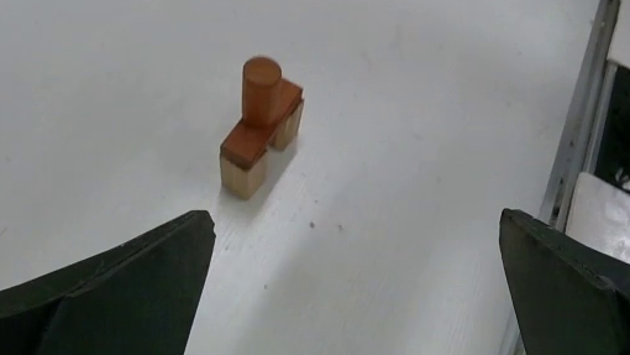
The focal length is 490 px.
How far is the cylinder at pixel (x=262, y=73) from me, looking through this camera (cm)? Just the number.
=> 36.1
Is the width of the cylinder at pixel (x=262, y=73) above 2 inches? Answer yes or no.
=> No.
